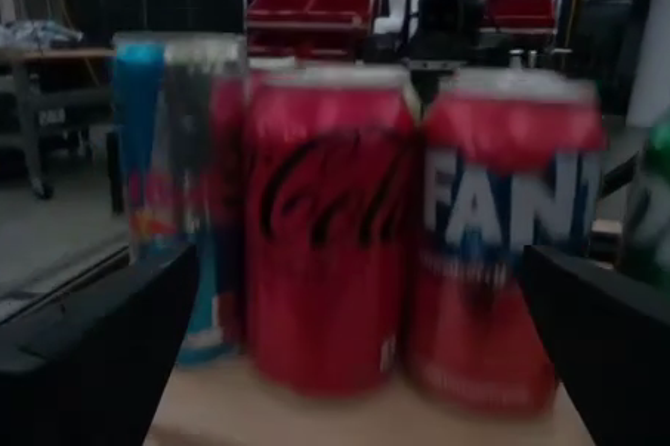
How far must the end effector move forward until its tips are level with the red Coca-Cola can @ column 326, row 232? Close to 51 millimeters.
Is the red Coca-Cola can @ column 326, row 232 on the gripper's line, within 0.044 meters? Yep.
